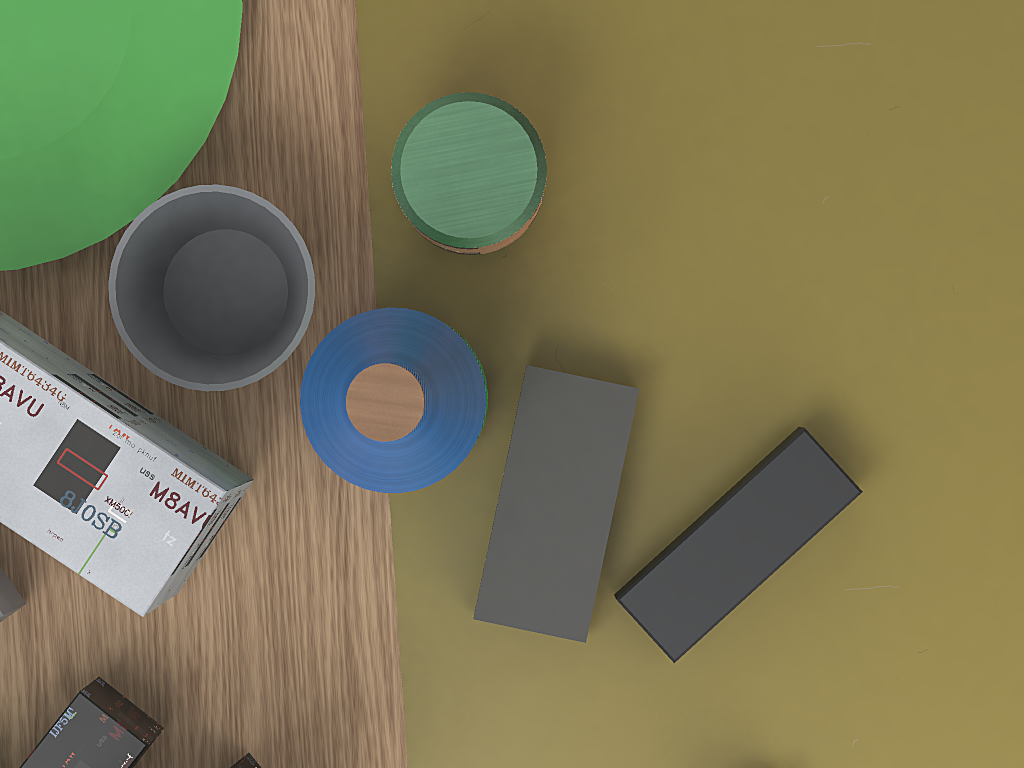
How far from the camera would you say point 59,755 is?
1.94 metres

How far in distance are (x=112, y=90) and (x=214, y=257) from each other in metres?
0.09

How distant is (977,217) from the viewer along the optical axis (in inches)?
80.16

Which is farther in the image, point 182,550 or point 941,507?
point 941,507

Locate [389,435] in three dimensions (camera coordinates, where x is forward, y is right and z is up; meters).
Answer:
(1.735, -0.047, -0.020)

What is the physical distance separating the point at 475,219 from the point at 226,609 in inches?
9.39

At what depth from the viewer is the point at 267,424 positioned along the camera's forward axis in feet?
6.68

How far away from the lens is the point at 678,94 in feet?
6.68

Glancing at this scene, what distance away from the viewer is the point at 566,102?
6.679 feet

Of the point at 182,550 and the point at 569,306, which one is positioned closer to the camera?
the point at 182,550

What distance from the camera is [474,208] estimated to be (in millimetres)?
1914

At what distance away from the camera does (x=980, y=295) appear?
203.6cm

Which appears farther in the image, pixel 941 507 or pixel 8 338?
pixel 941 507

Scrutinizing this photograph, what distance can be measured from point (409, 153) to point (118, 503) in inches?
7.94

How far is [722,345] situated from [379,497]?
16.9cm

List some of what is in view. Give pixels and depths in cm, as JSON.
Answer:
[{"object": "cup", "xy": [211, 287], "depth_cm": 203.2}]

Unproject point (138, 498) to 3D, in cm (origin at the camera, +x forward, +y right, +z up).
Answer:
(183.8, -15.2, -4.6)

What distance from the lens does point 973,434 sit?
2036 millimetres
